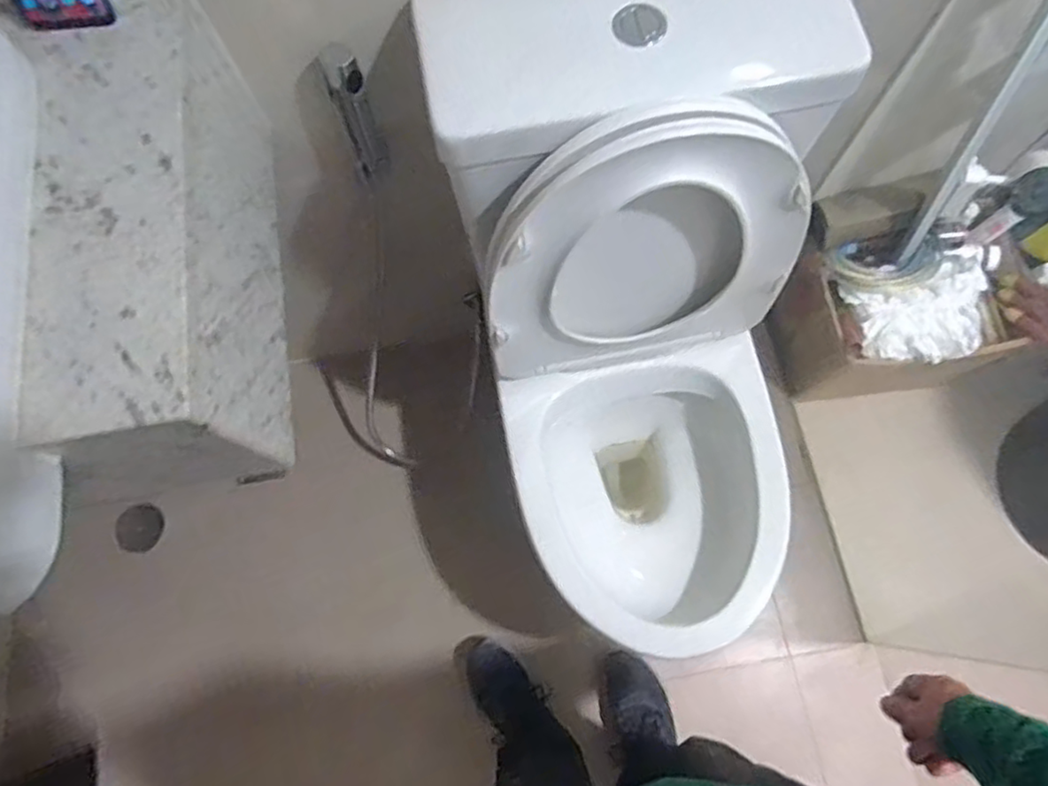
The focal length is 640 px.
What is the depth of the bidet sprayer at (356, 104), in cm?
70.0
